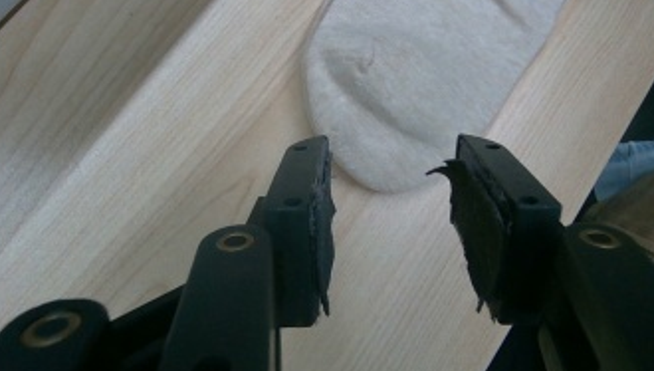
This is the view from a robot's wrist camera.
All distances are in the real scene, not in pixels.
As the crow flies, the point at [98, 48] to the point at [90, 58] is 4 mm.
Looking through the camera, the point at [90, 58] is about 155 mm away.
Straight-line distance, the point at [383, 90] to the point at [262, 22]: 53 mm.
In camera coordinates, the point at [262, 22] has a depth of 166 mm.
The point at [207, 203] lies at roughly 161 mm from the camera.
